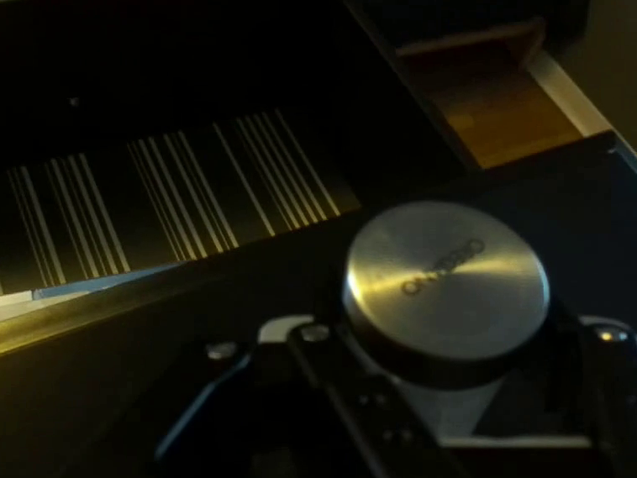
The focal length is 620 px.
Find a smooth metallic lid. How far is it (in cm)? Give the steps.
Pixel: (445, 287)
Opposite edges: (346, 268), (548, 295)
Size in the image = sqrt((548 - 346)**2 + (295 - 268)**2) = 204 px
True size ~ 4.4 cm
Depth = focal length * true size / size in the image = 620 * 4.4 / 204 = 13.4 cm
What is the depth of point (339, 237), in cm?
30.2
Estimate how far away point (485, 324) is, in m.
0.127
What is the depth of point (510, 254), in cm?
13.9
